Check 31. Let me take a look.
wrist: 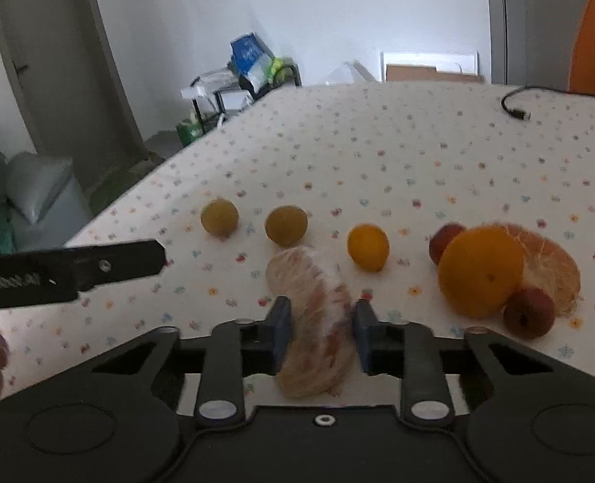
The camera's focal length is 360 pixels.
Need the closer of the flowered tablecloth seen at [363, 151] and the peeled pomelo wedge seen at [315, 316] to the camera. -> the peeled pomelo wedge
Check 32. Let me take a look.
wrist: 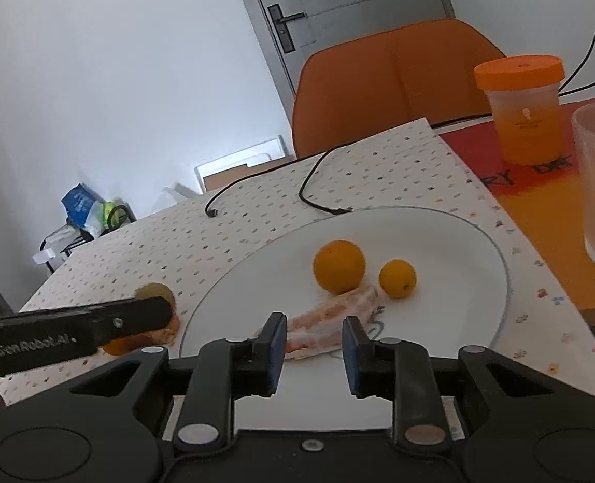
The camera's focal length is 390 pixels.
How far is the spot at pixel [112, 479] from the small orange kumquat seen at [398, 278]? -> 0.23 metres
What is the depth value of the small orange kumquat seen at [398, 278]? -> 0.25 metres
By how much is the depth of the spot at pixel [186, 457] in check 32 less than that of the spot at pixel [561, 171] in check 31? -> 0.18 metres
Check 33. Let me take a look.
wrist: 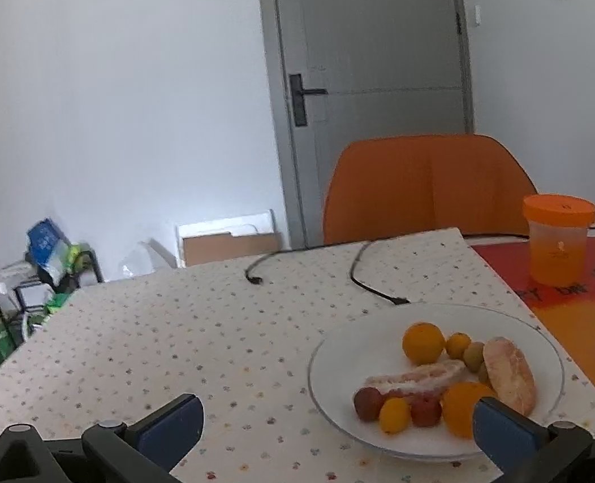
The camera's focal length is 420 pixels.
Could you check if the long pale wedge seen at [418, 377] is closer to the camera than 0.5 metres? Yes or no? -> yes
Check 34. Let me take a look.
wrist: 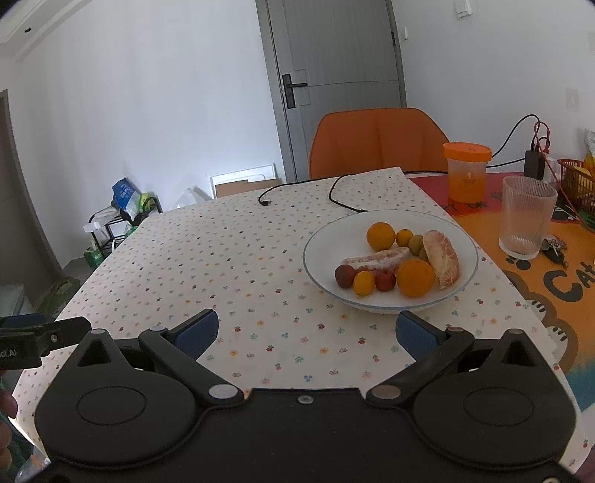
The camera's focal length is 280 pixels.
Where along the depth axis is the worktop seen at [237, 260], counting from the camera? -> 0.43 metres
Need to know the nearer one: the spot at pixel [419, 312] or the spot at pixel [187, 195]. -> the spot at pixel [419, 312]
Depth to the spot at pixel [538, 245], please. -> 0.29 metres
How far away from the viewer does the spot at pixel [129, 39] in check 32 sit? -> 1.61 metres
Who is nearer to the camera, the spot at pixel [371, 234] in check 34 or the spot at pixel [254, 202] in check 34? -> the spot at pixel [371, 234] in check 34
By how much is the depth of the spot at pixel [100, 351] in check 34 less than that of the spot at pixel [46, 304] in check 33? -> 1.72 metres
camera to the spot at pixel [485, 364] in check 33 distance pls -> 0.30 metres
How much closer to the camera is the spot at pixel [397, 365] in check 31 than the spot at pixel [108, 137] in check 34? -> 1.56 metres
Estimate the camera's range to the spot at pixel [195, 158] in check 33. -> 1.91 metres
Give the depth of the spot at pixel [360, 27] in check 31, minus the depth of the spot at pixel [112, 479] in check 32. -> 1.48 metres
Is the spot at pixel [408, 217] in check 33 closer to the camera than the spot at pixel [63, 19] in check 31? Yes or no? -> yes
